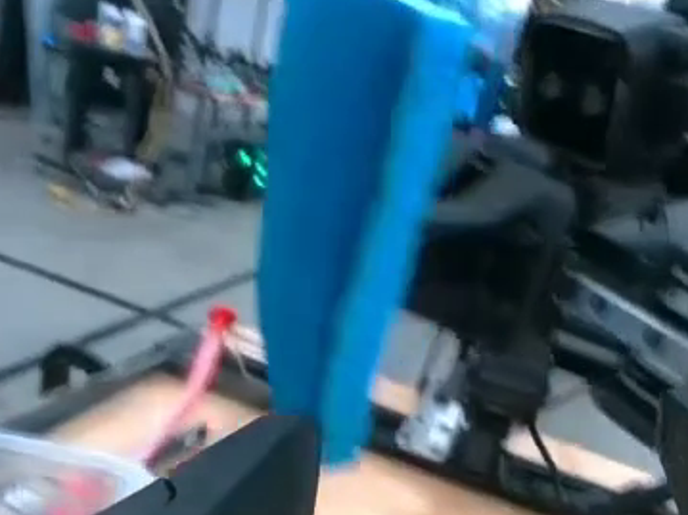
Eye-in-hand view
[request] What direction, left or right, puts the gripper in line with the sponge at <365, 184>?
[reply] left
